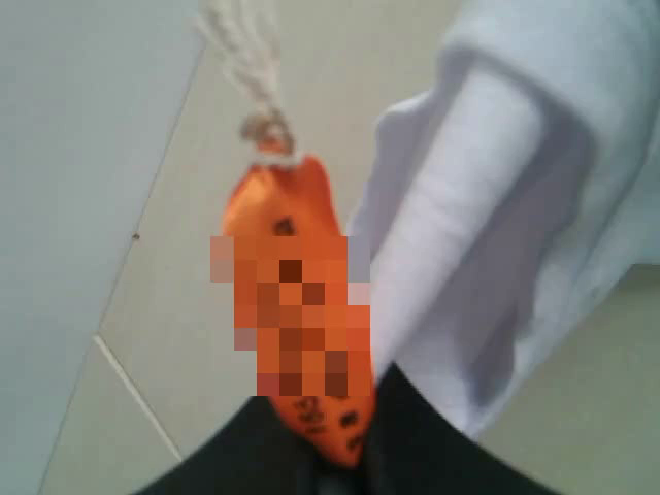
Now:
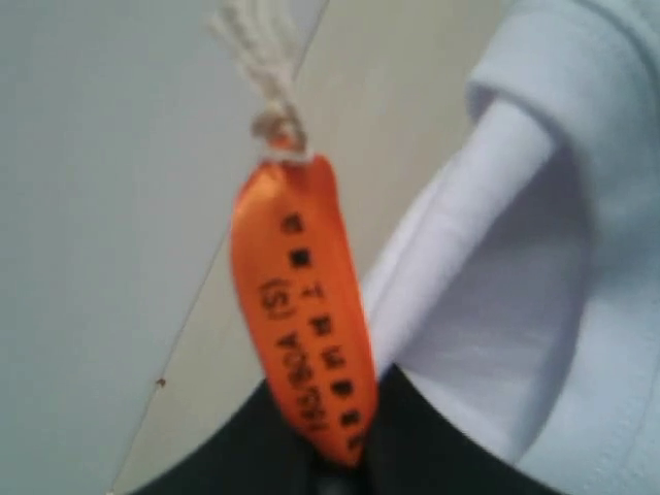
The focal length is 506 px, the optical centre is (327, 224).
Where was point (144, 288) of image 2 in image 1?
[117, 156]
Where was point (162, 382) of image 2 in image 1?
[137, 236]
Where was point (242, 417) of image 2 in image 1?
on the gripper
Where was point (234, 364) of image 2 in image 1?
[198, 206]
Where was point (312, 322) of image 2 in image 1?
moved
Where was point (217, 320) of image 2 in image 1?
[180, 175]
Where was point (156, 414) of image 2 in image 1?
[136, 259]
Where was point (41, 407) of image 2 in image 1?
[40, 259]
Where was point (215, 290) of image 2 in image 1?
[176, 152]
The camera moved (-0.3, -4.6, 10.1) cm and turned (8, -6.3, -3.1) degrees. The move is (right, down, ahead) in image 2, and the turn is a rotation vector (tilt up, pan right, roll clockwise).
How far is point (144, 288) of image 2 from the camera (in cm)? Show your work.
Match in image 1: (117, 156)
Lens distortion: small
Without the rotation = (117, 156) rotated by (-8, 6.3, 3.1) degrees = (183, 219)
Disparity in y = 219 - 288 = -69 px
Pixels from centre = 219 - 224 = -5 px
Depth = (focal length · move down - pixels from centre · move ahead) / disparity = (506 · (-4.6) - (-5) · 10.1) / (-69) = (-2327.6 - (-50.5)) / (-69) = -2277.1 / (-69) = 33.0 cm
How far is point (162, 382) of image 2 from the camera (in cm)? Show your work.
Match in image 1: (137, 236)
Lens distortion: small
Without the rotation = (137, 236) rotated by (-8, 6.3, 3.1) degrees = (194, 297)
Disparity in y = 297 - 382 = -85 px
Pixels from centre = 297 - 224 = 73 px
Depth = (focal length · move down - pixels from centre · move ahead) / disparity = (506 · (-4.6) - 73 · 10.1) / (-85) = (-2327.6 - 737.3) / (-85) = -3064.9 / (-85) = 36.1 cm
